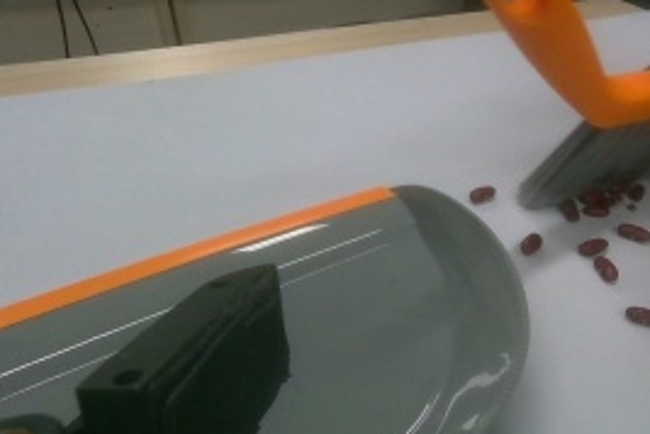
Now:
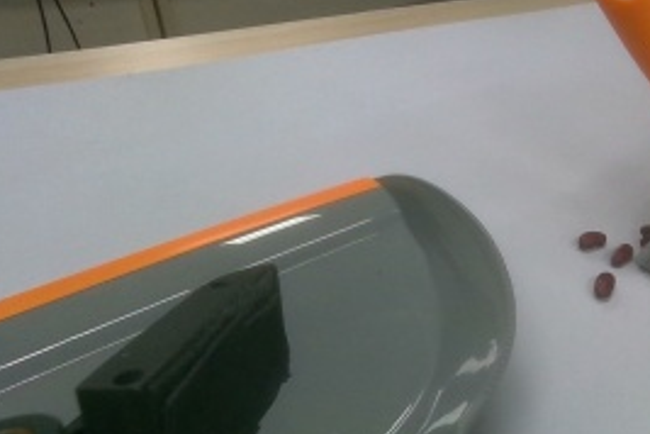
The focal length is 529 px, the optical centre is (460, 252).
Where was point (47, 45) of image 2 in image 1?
[65, 49]
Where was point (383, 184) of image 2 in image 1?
[398, 193]
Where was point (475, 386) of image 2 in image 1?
[489, 395]
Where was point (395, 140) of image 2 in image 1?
[408, 149]
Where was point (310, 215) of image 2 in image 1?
[320, 225]
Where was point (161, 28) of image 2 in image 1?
[177, 33]
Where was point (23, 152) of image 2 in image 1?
[43, 155]
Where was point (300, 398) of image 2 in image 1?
[314, 404]
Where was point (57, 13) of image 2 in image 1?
[76, 16]
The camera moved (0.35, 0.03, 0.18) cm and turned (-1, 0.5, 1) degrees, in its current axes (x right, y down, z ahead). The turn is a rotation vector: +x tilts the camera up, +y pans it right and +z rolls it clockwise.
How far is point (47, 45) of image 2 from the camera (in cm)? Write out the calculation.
Match in image 1: (65, 49)
Lens distortion: small
Without the rotation = (65, 49) rotated by (1, -0.5, -1) degrees = (51, 44)
Disparity in x = 51 − 47 = 4 px, too small to triangulate
Depth by eye ≈ 109.6 cm
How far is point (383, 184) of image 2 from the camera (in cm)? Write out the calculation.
Match in image 1: (398, 193)
Lens distortion: small
Without the rotation = (398, 193) rotated by (1, -0.5, -1) degrees = (392, 185)
Disparity in x = 392 − 383 = 9 px, too small to triangulate
Depth by eye ≈ 25.4 cm
